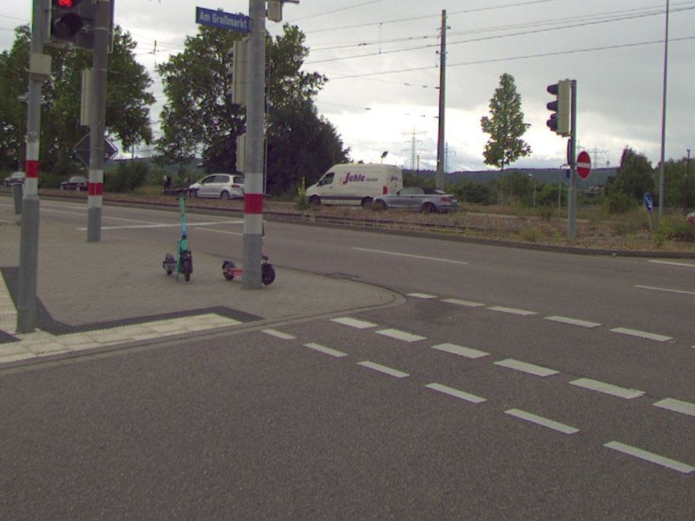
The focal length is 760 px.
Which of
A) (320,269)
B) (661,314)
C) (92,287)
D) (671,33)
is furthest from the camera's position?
(671,33)

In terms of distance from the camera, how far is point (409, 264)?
42.3 ft

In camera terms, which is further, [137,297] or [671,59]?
[671,59]

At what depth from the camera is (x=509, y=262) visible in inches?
533

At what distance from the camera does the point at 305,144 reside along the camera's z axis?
181 ft

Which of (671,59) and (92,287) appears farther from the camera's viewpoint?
(671,59)

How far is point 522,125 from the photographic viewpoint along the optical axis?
45.3 metres

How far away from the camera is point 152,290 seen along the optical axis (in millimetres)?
9340

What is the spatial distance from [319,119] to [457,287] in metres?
47.1

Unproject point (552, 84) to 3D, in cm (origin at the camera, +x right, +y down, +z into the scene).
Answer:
(443, -371, 1672)

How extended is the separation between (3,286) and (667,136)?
38689 millimetres

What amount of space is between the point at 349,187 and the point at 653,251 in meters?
28.5

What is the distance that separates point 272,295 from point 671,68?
3793cm

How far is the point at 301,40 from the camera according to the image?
59939 millimetres

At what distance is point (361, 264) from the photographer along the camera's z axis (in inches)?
494

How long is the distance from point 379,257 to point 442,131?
3568cm

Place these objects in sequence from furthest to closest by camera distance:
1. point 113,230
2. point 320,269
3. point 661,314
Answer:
1. point 113,230
2. point 320,269
3. point 661,314

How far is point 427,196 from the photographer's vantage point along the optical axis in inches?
1396

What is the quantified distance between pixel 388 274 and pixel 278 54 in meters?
47.7

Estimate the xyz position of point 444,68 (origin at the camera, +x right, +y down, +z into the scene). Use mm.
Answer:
(6062, -11721, 47814)

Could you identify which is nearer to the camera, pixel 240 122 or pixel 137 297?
pixel 137 297

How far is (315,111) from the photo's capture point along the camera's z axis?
178 feet

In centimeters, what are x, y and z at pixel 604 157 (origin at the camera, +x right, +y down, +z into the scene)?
(551, -217, 1696)
